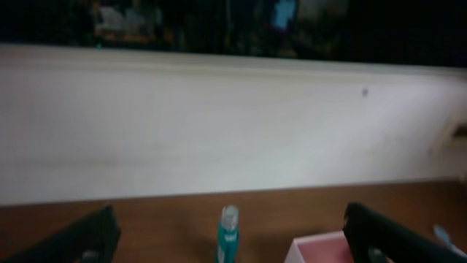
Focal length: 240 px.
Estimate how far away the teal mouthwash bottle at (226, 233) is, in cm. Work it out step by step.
True size ≈ 4.0 cm
Endpoints: (217, 233), (238, 235)
Size in the image = √((238 - 217)² + (235 - 233)²) = 21 px
Depth = focal length × true size / size in the image = 240 × 4.0 / 21 = 45.7 cm
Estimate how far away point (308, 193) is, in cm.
74.3
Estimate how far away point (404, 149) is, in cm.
76.3
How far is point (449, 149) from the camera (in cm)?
80.2
